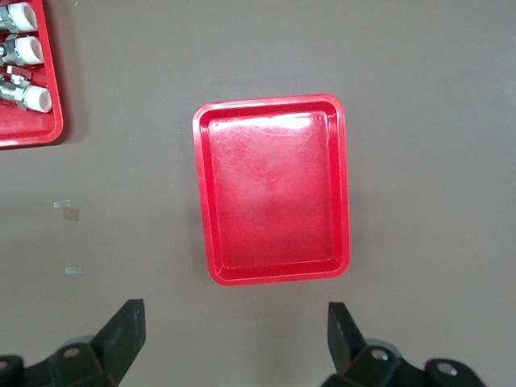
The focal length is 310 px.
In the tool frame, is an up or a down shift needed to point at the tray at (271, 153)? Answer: Up.
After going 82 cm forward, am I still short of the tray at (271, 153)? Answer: No.
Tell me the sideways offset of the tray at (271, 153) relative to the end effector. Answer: 35 mm to the right.
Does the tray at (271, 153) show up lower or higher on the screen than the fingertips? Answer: Higher.
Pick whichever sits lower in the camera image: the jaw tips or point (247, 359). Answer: Point (247, 359).
